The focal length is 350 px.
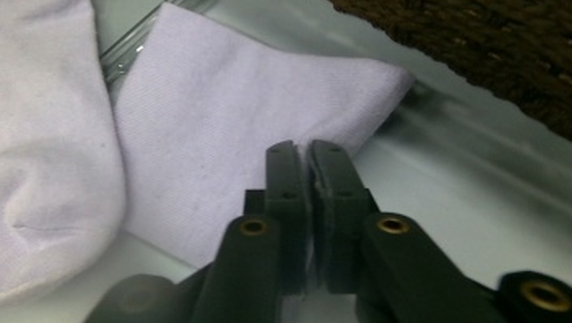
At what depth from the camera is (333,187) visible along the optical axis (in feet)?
0.25

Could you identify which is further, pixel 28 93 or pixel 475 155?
pixel 28 93

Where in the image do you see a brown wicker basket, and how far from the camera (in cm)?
(498, 28), 10.3 cm

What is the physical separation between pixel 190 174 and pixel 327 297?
0.170ft

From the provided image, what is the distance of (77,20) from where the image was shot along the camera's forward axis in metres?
0.16

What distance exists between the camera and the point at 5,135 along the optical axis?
0.415 feet

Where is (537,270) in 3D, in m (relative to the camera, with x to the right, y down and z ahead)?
(0.070, 0.030, 0.102)

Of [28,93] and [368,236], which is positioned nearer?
[368,236]

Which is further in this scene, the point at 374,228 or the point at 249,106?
the point at 249,106

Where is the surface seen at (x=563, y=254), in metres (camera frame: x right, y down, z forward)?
(0.078, 0.026, 0.103)

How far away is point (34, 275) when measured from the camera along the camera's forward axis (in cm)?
10.8

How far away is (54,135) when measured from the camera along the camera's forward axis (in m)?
0.12

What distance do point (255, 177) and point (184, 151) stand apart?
0.02 m

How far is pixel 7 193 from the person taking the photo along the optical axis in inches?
4.04

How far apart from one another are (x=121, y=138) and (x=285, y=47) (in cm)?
7.3

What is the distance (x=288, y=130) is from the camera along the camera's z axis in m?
0.10

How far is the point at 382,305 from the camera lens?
6.2 cm

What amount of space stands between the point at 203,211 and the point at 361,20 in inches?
3.91
